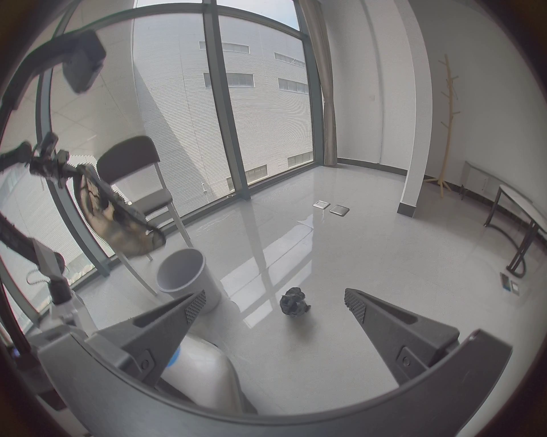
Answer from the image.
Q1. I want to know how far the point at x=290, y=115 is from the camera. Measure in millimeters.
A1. 1697 millimeters

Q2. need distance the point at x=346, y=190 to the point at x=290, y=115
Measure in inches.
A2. 48.4 inches

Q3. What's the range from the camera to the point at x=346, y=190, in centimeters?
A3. 140.1 centimeters

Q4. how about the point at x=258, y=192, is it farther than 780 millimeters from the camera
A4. yes

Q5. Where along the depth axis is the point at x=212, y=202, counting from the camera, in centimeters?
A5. 140.7 centimeters

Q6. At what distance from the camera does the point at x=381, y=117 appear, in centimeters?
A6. 149.7 centimeters

